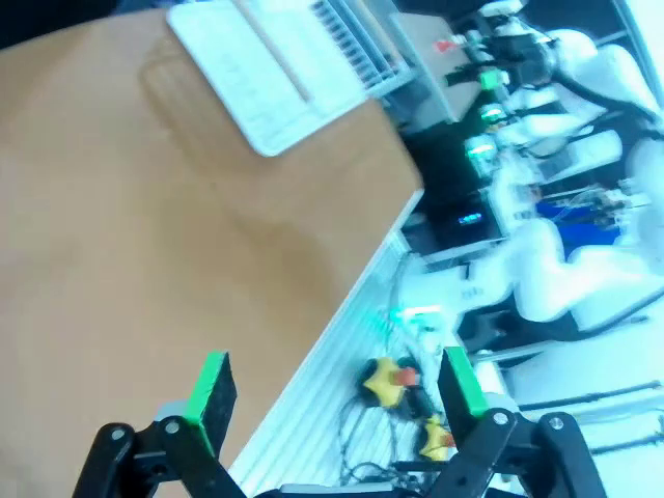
Question: Depth to pixel (139, 304), please. (Unit: m) No need to be exact. Digits only.
Answer: 0.35

Question: dist pixel (243, 76) to pixel (139, 304) (m)? No need to be exact. Digits only.
Answer: 0.41

Question: farther from camera: pixel (222, 17) than pixel (158, 255)? Reply YES or NO.
Answer: YES.

Question: From where this photo was taken, how far away is pixel (243, 76) (m)? No need to be exact. Digits only.
Answer: 0.57

Question: camera to pixel (263, 218) distance pls
(Unit: m) No need to be exact. Digits only.
Answer: 0.52

Question: Pixel (86, 42) and pixel (21, 122): which one is nearer to the camera?
Answer: pixel (21, 122)

Question: Determine the distance from pixel (21, 122) to pixel (86, 42). (Unit: m) No need to be exact. Digits only.
Answer: 0.16

